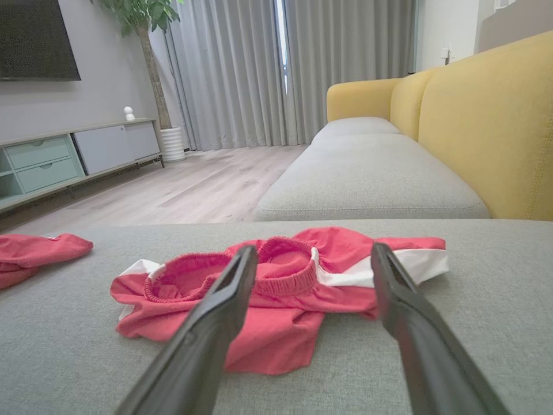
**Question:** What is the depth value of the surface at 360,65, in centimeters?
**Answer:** It's roughly 331.4 centimeters from the lens.

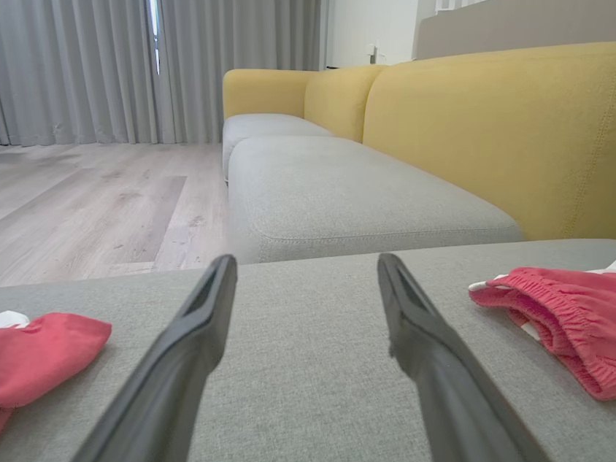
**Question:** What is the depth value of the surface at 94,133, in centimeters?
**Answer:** It's roughly 326.8 centimeters from the lens.

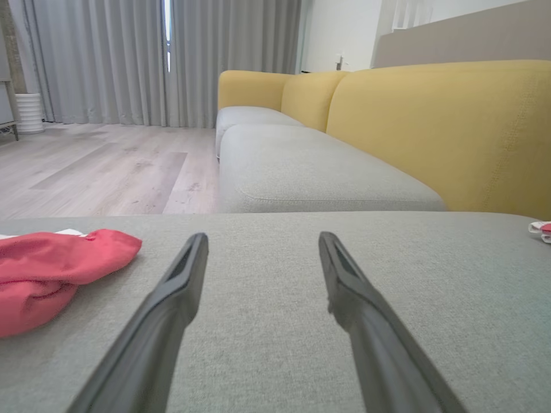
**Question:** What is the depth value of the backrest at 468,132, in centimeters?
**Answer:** It's roughly 73.7 centimeters from the lens.

